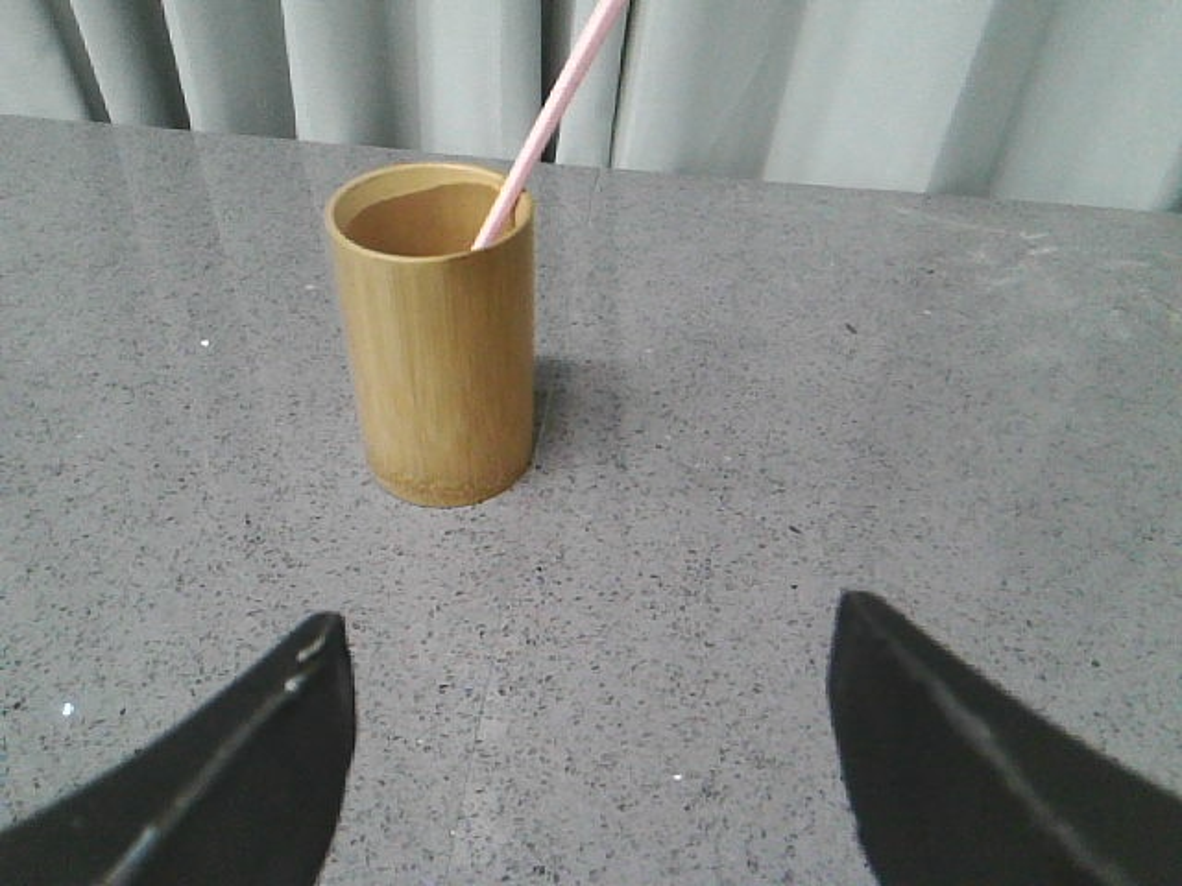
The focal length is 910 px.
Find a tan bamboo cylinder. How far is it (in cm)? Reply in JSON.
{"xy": [438, 333], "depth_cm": 34.3}
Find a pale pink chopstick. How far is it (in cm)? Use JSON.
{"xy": [551, 115], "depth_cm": 35.4}
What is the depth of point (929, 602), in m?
0.382
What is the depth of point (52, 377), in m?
0.469
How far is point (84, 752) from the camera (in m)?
0.315
